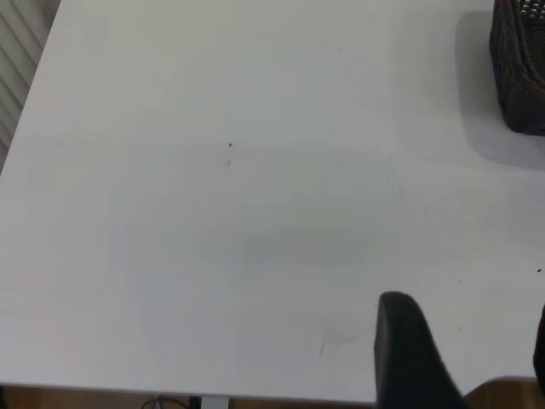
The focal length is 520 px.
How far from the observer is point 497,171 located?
498 mm

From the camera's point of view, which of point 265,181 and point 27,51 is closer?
point 265,181

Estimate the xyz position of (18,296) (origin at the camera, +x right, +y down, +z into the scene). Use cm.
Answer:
(-21.8, 7.2, 44.2)

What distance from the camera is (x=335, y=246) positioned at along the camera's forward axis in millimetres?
463

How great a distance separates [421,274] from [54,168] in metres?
0.351

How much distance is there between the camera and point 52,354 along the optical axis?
1.380ft

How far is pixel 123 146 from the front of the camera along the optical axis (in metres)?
0.509

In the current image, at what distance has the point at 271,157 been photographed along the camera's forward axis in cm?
50.4

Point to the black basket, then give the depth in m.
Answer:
(519, 69), 0.438 m

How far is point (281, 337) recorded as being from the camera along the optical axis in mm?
427

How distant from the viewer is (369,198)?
0.484 metres

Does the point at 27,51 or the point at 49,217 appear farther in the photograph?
the point at 27,51

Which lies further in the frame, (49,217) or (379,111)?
(379,111)

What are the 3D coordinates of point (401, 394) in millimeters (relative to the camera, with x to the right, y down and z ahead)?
(20, 29, 84)

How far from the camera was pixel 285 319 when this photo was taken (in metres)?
0.433

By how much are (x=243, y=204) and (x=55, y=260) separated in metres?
0.169

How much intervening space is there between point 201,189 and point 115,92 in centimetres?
14.8

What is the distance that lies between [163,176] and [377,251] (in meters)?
0.210
